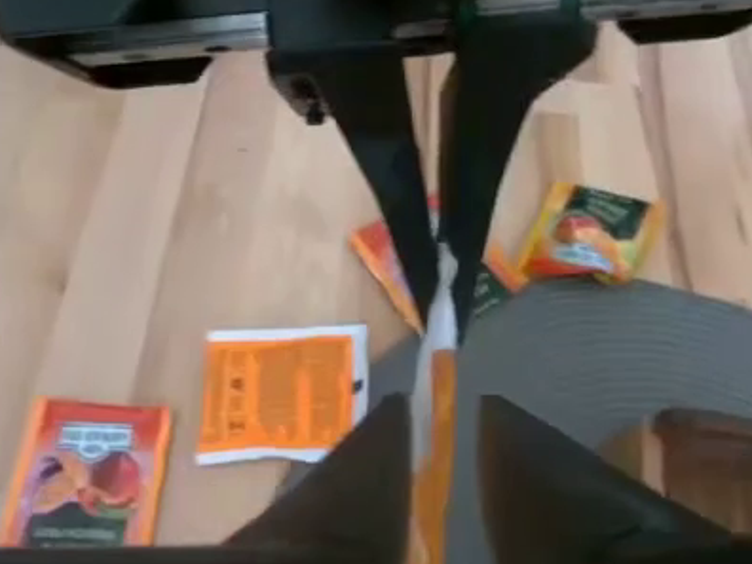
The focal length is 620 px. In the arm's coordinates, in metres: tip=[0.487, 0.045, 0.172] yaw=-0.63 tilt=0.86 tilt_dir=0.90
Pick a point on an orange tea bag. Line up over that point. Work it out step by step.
Orange tea bag: pixel (95, 445)
Spot straight below the gripper: (398, 555)
Error right in the picture ≈ -0.135 m
Error up in the picture ≈ 0.045 m
Picture right, in the arm's axes = (cos(yaw), sin(yaw)) = (cos(-0.63), sin(-0.63)) = (0.808, -0.589)
Picture up, in the arm's axes = (-sin(yaw), cos(yaw)) = (0.589, 0.808)
Move = error right × picture right + error up × picture up = -0.135 × (0.808, -0.589) + 0.045 × (0.589, 0.808) = (-0.083, 0.116) m
New position = tip + move = (0.487, 0.045) + (-0.083, 0.116) = (0.404, 0.161) m
Length of the move = √((-0.083)² + 0.116²) = 0.143 m
Lined up before the move (within 0.02 m)? 0.143 ≥ 0.02, so no
